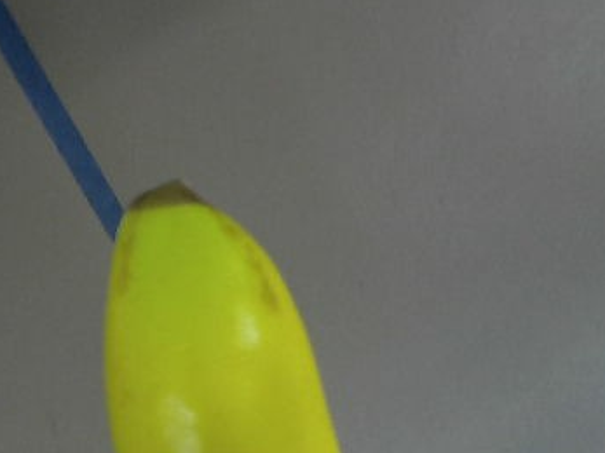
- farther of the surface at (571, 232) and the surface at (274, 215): The surface at (571, 232).
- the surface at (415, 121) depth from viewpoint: 35.0 cm.
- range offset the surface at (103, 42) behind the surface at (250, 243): 11.9 cm.
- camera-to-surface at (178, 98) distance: 30.7 cm.
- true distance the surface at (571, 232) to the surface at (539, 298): 3.5 cm.
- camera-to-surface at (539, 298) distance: 40.2 cm.
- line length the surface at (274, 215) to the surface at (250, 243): 16.5 cm.
